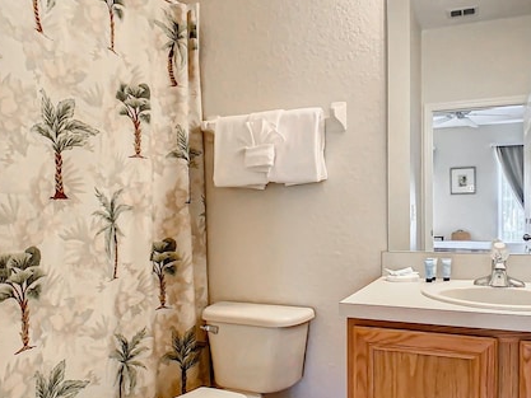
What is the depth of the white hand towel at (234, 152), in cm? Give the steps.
Endpoints: (239, 115), (239, 187)
Actual size ≈ 32.2 cm
Size in pixels = 187 - 115 = 72 px
Focal length ≈ 420 px
Distance = focal length * actual size / size in pixels = 420 * 32.2 / 72 = 187.8 cm
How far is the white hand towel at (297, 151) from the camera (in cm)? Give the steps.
Endpoints: (298, 108), (298, 184)
Actual size ≈ 31.8 cm
Size in pixels = 184 - 108 = 76 px
Distance = focal length * actual size / size in pixels = 420 * 31.8 / 76 = 175.7 cm
